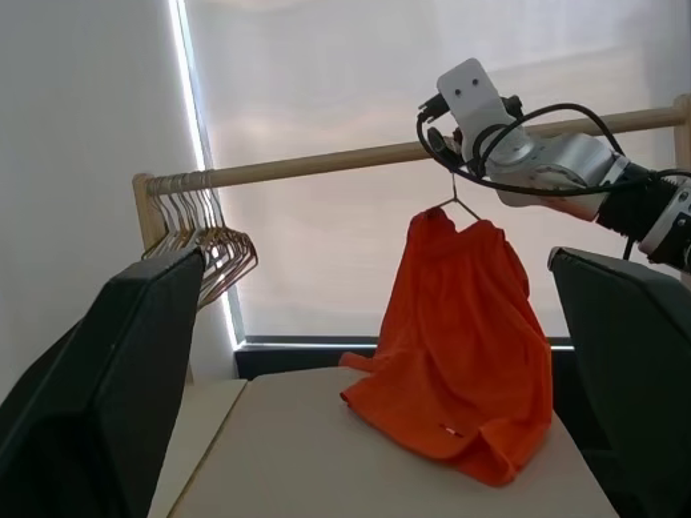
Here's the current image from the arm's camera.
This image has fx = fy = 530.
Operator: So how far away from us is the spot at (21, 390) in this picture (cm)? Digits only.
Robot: 6.3
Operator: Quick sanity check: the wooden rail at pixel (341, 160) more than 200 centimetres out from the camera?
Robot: No
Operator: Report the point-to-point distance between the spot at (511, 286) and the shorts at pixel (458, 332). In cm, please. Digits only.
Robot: 9.0
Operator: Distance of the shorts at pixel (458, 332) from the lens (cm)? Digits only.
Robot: 66.6
